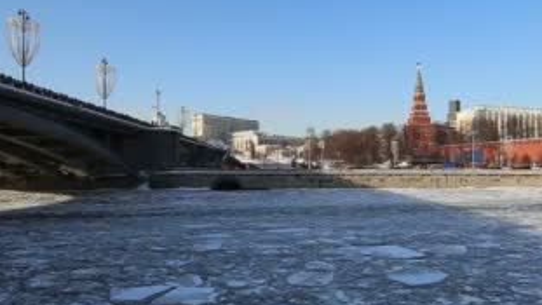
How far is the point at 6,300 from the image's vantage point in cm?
606

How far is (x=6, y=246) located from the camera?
10571mm

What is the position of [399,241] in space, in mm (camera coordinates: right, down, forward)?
(2276, 1565, 10050)

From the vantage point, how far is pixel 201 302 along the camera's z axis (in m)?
5.72

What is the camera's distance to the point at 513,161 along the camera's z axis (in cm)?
6600

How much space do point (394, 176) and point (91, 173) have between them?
15.9 m

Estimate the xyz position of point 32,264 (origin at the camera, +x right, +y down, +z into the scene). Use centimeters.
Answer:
(-325, 154, 841)

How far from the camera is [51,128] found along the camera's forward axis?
22.2 meters

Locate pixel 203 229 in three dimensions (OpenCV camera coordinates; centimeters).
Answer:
(-143, 167, 1283)

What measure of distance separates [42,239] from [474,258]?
316 inches

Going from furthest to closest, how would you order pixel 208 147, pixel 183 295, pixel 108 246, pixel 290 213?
1. pixel 208 147
2. pixel 290 213
3. pixel 108 246
4. pixel 183 295

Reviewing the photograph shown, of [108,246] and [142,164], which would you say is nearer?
[108,246]

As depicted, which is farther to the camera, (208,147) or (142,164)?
(208,147)

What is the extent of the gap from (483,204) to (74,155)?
1851 centimetres

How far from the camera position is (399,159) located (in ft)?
250

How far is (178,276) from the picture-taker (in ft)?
23.5

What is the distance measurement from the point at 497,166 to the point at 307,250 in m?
60.4

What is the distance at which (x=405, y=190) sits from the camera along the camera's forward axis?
29508 mm

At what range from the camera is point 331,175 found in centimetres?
3105

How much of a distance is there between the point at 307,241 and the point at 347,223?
132 inches

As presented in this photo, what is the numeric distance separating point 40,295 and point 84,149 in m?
20.3

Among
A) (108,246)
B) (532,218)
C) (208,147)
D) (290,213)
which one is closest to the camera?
(108,246)

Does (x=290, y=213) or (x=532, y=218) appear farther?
(x=290, y=213)
